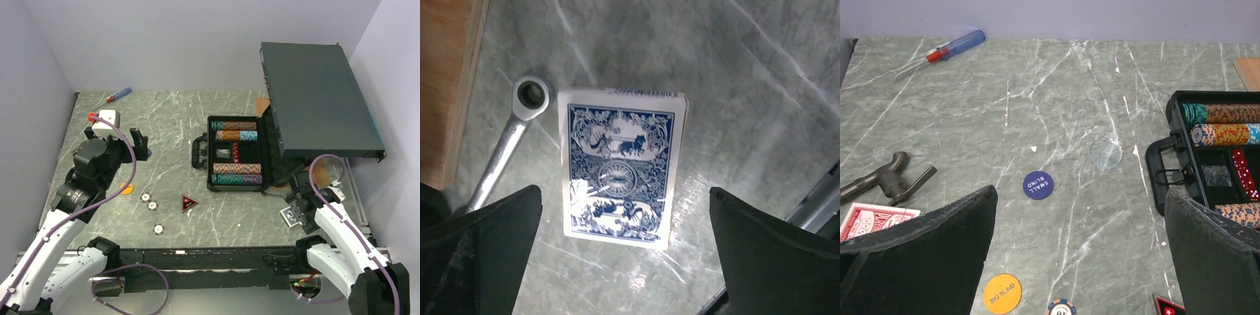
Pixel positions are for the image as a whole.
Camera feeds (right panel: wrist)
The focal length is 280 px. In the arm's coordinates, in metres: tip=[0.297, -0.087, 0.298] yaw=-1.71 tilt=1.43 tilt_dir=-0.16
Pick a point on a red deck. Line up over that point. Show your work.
Red deck: pixel (870, 222)
Where the gripper would land: (1056, 276)
Gap right in the image ≈ -0.255 m
Gap up in the image ≈ 0.056 m
Image right, in the arm's axes = (cos(yaw), sin(yaw)) = (cos(-1.71), sin(-1.71)) = (-0.139, -0.990)
Image up, in the arm's axes = (-sin(yaw), cos(yaw)) = (0.990, -0.139)
Move = gap right × image right + gap up × image up = -0.255 × (-0.139, -0.990) + 0.056 × (0.990, -0.139) = (0.091, 0.245) m
Goal = tip + move = (0.297, -0.087) + (0.091, 0.245) = (0.388, 0.158) m
Distance to move = √(0.091² + 0.245²) = 0.261 m
Lined up before moving (within 0.02 m)? 0.261 ≥ 0.02, so no
